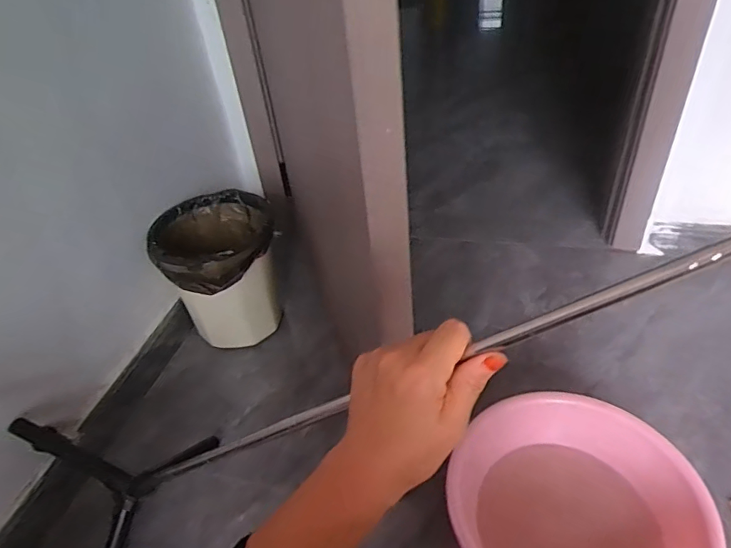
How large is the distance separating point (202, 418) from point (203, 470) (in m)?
0.176

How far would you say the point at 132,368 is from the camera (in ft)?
3.539

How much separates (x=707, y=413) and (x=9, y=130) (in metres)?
1.241

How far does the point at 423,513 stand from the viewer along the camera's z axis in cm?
83.6

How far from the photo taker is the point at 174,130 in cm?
110.1

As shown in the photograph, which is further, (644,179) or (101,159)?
(644,179)

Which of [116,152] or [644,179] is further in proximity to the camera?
[644,179]

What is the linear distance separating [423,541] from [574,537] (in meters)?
0.240

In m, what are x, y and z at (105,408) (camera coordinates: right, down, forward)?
(-0.547, 0.284, 1.052)

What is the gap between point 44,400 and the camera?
2.754ft

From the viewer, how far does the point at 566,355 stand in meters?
1.037

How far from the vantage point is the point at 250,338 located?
47.54 inches

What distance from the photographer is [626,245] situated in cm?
131.8

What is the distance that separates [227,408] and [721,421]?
980mm

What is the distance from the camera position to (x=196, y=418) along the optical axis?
1038 mm

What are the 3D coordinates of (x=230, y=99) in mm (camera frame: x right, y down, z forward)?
(-351, -452, 1298)

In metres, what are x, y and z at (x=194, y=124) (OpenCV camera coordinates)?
(-0.399, -0.351, 1.172)

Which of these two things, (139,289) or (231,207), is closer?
(139,289)

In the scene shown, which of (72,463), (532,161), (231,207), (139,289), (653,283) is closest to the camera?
(653,283)

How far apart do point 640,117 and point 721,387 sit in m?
0.633

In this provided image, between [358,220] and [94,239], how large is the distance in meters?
0.634

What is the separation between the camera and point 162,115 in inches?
40.26

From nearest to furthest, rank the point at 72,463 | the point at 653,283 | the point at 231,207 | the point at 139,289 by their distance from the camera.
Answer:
the point at 653,283
the point at 72,463
the point at 139,289
the point at 231,207
